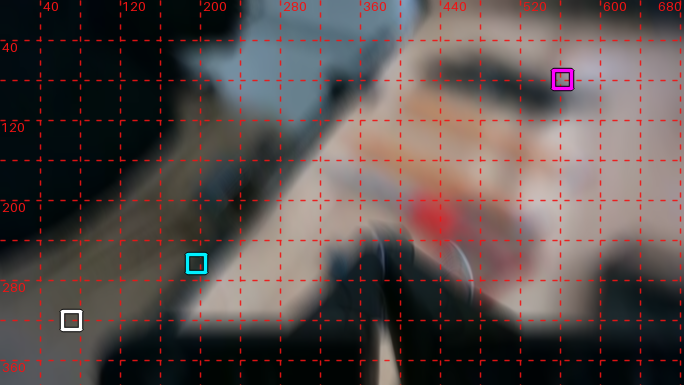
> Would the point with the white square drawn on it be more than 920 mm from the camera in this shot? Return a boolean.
false
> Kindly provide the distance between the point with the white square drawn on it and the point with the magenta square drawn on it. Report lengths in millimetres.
About 659 mm.
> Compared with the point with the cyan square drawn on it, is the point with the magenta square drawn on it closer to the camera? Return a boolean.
false
